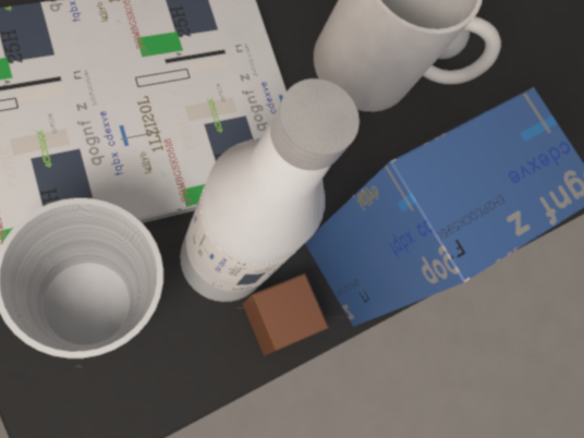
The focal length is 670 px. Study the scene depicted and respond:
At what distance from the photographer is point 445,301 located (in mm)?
1497

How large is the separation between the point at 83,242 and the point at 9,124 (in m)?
0.104

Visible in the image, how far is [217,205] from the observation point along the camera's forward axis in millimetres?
316

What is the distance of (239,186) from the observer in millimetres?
299

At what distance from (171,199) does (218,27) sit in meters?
0.139

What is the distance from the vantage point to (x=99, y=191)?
17.39 inches

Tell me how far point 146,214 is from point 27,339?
13.6 cm

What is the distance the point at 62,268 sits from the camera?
424 millimetres

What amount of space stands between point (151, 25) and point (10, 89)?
10.9 cm

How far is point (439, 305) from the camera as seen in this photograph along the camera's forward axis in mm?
1491

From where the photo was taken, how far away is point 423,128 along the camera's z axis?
0.529 meters

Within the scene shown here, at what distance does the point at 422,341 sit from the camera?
145.7cm

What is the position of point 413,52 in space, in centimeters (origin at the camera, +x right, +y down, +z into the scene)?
(7.9, -10.8, 43.8)

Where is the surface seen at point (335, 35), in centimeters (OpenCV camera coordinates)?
(3.0, -12.9, 47.4)

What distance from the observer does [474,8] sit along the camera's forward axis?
0.430 metres

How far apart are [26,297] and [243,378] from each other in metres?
0.146

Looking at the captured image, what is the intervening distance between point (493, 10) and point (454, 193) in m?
0.313

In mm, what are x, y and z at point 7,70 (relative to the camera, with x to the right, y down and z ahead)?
(-190, -99, 449)
